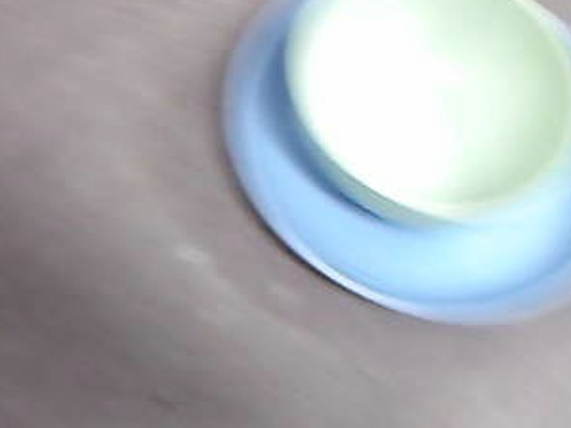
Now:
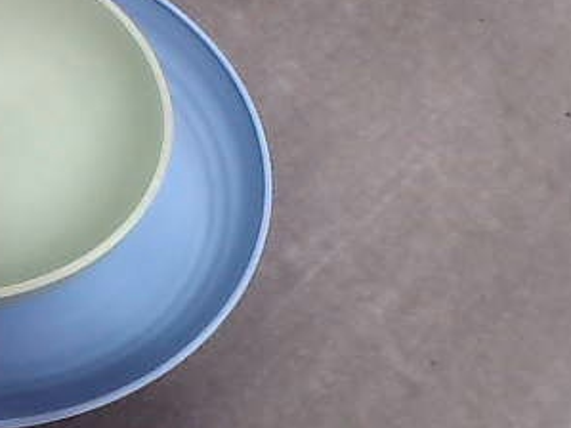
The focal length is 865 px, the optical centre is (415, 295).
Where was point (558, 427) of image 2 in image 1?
out of view
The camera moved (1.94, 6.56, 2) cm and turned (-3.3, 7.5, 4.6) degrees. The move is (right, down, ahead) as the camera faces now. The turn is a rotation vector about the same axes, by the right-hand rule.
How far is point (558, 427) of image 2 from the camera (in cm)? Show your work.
In image 1: out of view, so can't triangulate
Depth ≈ 38.6 cm
